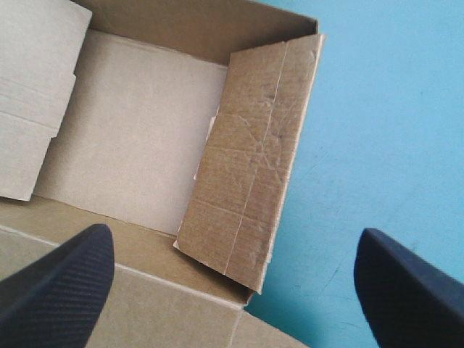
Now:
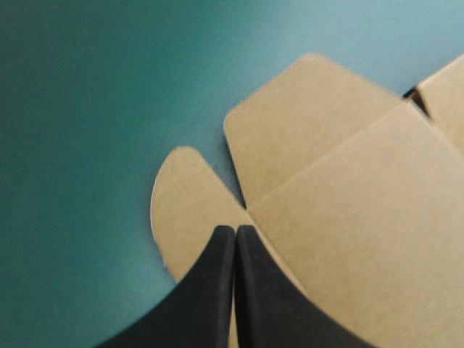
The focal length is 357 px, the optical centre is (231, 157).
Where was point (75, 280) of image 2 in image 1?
out of view
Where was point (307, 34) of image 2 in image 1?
[335, 75]
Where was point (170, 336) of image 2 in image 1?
on the gripper
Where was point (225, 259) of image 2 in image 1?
on the gripper
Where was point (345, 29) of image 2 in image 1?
[383, 63]
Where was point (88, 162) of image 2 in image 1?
hidden
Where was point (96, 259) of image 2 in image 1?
out of view
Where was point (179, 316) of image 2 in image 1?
on the gripper
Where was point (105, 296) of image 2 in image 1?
out of view
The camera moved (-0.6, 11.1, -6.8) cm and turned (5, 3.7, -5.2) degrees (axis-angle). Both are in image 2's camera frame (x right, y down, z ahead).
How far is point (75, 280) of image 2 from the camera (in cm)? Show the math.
Same point in image 1: out of view, so can't triangulate
Estimated depth: about 36.1 cm
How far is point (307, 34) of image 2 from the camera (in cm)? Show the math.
Same point in image 1: (335, 75)
Lens distortion: small
Without the rotation = (335, 75) rotated by (-5, -3.7, 5.2) degrees = (314, 117)
Shift in y = 117 - 34 = 83 px
Pixels from centre = 117 - 157 = -40 px
Depth = (focal length * move down - pixels from centre * move ahead) / shift = (357 * 11.1 - (-40) * (-6.8)) / 83 = (3962.7 - 272) / 83 = 3690.7 / 83 = 44.5 cm
